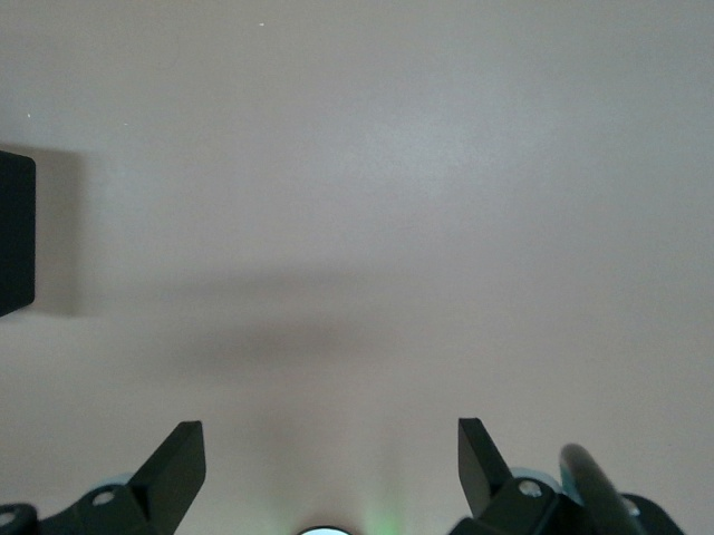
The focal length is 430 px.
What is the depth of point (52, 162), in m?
0.64
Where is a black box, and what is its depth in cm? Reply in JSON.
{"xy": [16, 167], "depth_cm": 59.3}
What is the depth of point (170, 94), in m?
0.62
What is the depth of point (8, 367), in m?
0.69
